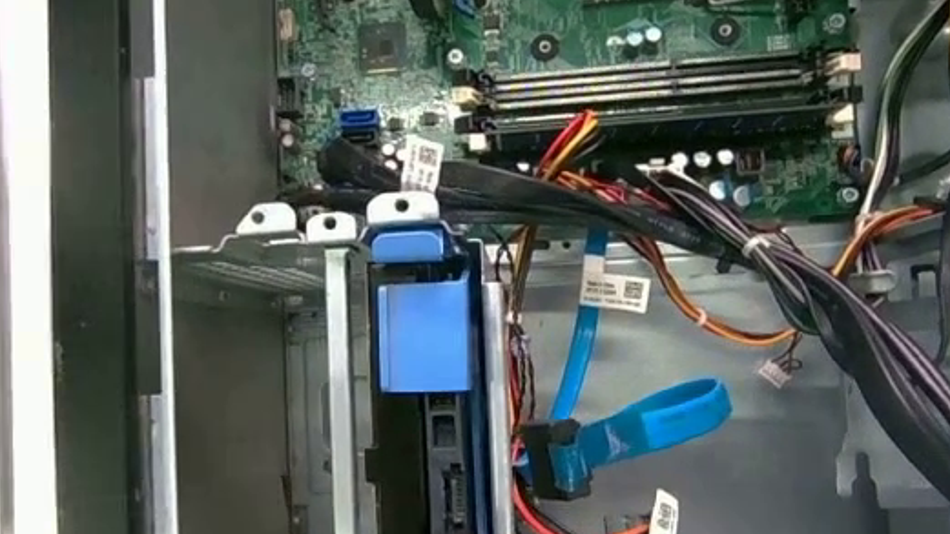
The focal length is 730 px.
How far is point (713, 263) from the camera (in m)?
0.306
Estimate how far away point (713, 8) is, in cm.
30.1
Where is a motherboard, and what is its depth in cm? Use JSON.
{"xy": [465, 6], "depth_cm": 30.4}
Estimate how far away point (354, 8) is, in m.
0.324
